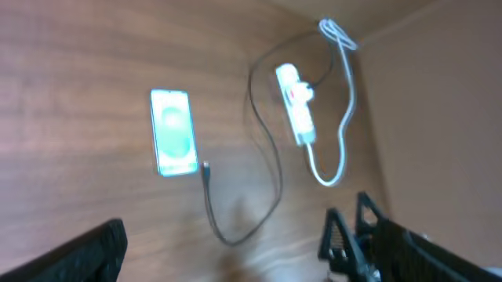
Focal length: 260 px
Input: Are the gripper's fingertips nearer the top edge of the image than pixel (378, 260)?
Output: Yes.
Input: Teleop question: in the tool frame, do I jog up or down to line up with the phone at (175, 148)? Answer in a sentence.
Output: Go down.
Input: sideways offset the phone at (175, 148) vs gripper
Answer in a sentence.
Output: That's 5.2 inches left.
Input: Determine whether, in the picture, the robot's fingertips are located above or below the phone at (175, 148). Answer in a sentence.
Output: In the picture, the robot's fingertips are below the phone at (175, 148).
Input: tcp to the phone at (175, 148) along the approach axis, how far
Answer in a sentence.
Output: The phone at (175, 148) is 12.5 inches ahead.
